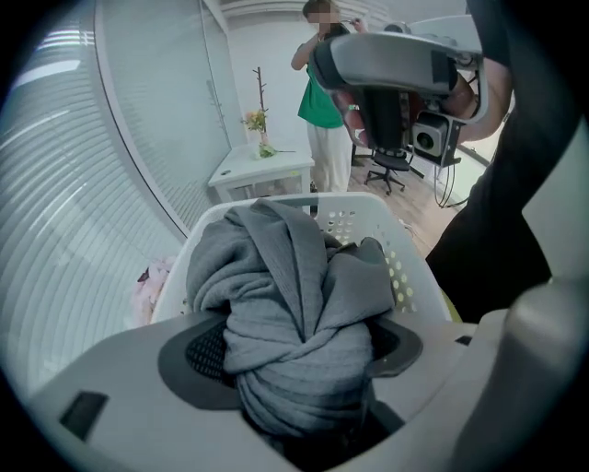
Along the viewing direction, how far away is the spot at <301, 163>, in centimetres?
70.3 centimeters
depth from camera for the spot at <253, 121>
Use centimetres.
69.3 centimeters
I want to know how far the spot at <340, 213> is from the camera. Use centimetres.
19.2 centimeters
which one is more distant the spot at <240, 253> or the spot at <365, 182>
the spot at <365, 182>
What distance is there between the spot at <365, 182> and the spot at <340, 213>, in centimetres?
242.6 centimeters
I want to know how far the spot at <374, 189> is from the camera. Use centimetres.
201.5 centimeters
